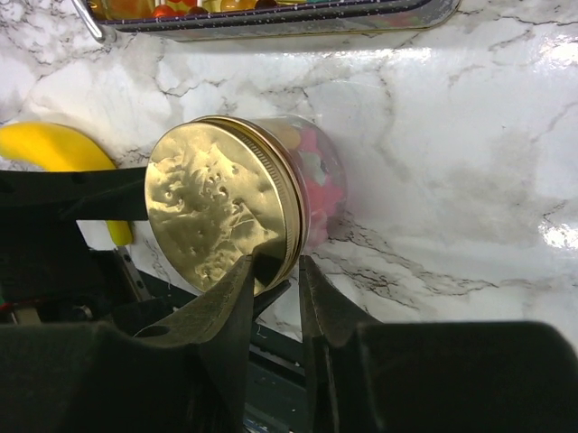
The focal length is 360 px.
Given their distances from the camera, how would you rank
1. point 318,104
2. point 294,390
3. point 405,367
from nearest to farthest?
point 405,367 → point 318,104 → point 294,390

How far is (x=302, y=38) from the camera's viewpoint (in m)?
0.183

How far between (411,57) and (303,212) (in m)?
0.090

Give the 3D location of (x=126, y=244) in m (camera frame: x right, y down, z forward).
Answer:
(-0.135, 0.021, 0.289)

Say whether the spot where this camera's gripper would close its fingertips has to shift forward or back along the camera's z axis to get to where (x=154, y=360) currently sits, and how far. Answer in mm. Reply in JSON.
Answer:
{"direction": "back", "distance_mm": 105}

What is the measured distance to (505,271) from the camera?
0.551ft

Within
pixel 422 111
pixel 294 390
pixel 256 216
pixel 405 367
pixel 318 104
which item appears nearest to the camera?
pixel 405 367

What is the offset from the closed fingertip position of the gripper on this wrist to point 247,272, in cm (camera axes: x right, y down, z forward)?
(-0.9, -0.1, -2.7)

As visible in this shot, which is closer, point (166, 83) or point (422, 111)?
point (422, 111)

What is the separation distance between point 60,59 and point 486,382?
1.135 feet

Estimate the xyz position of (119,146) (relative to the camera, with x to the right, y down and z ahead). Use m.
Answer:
(-0.132, -0.055, 0.271)

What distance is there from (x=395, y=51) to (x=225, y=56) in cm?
9.9

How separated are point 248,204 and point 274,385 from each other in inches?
7.06

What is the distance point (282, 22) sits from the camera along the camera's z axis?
0.142 meters

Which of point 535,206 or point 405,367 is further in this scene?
point 535,206

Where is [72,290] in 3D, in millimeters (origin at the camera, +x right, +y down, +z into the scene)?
(-107, 35, 172)

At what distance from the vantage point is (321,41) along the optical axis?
0.588 ft

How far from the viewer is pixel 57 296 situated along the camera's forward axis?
0.166 m

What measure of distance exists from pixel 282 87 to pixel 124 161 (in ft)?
0.489

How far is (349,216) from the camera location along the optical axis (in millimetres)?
198

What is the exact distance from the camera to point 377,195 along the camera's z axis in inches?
7.38

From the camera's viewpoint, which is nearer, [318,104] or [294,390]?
[318,104]

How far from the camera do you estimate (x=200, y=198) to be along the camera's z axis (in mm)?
156

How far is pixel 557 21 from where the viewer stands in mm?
136

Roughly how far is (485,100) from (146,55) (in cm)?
20.7

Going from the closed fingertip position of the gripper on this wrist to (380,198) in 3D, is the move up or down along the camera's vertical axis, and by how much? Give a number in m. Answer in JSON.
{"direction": "up", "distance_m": 0.030}

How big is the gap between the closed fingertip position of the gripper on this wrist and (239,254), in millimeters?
18
